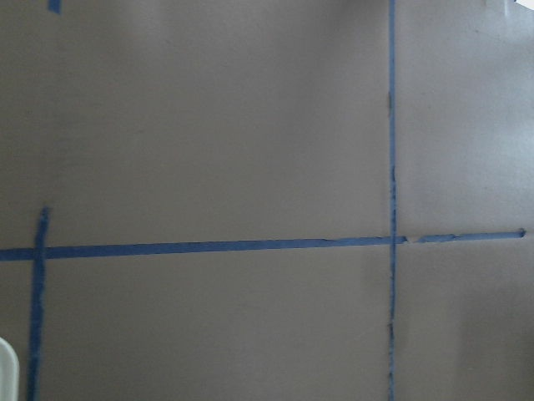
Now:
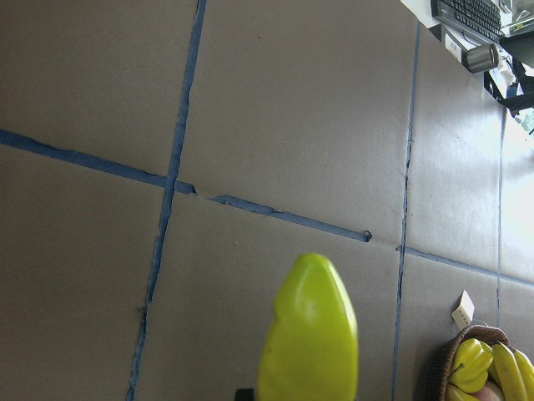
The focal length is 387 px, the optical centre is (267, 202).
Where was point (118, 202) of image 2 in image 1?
[368, 262]
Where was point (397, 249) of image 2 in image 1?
out of view
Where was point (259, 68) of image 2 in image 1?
[432, 132]
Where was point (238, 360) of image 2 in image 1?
[446, 346]
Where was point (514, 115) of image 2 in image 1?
out of view
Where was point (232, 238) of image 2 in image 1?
[432, 264]
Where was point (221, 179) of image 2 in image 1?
[420, 225]
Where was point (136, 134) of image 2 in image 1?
[370, 214]
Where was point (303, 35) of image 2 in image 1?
[458, 87]
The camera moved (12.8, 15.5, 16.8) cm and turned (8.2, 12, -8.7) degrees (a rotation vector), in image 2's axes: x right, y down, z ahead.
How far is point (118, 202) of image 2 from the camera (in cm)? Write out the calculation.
In image 1: (368, 262)
Lens distortion: small
With the camera's turn undone = (368, 262) rotated by (-8.2, -12, 8.7) degrees = (273, 326)
Parallax in x = 273 − 118 = 155 px
Pixels from centre = 273 − 267 = 6 px
Depth = (focal length × move right − pixels from centre × move ahead) ÷ parallax = (387 × 12.8 − 6 × 16.8) ÷ 155 = (4953.6 − 100.8) ÷ 155 = 4852.8 ÷ 155 = 31.3 cm
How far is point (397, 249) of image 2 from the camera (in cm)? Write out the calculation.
In image 1: out of view, so can't triangulate
Estimated depth ≈ 58.5 cm
